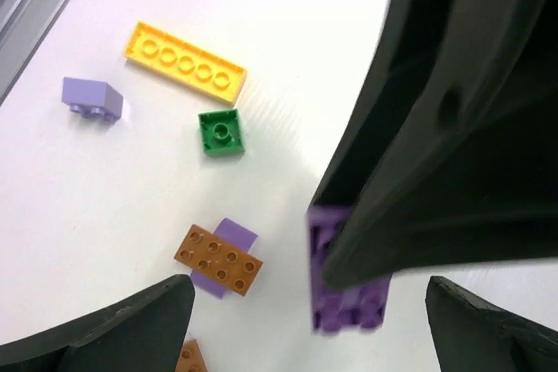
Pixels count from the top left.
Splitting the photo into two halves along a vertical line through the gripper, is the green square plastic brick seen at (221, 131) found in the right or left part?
Left.

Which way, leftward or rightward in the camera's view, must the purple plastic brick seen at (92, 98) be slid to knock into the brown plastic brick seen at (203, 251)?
Rightward.

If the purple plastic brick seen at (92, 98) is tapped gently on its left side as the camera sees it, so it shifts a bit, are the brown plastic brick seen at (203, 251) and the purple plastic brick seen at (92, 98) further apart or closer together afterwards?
Closer together.

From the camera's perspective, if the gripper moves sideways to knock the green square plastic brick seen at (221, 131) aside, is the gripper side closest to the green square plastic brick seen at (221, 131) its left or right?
Left.

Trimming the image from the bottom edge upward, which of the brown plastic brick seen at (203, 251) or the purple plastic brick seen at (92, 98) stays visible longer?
The purple plastic brick.

